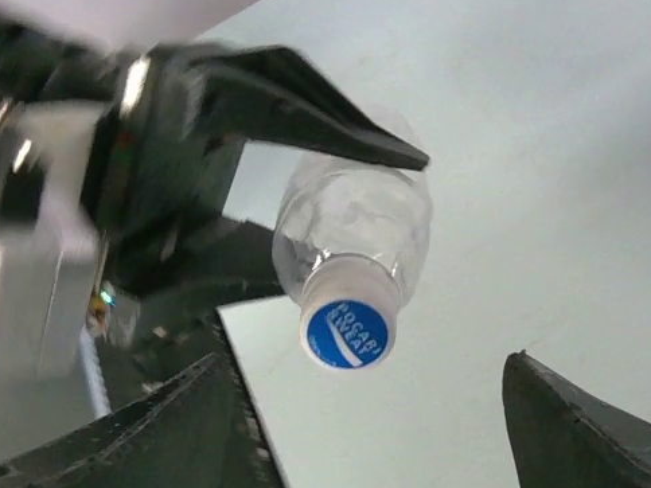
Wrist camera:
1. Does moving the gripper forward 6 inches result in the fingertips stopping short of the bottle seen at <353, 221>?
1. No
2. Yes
1.
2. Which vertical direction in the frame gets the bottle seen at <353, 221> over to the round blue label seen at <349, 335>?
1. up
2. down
2.
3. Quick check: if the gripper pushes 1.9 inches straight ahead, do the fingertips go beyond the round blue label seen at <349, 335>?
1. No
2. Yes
2.
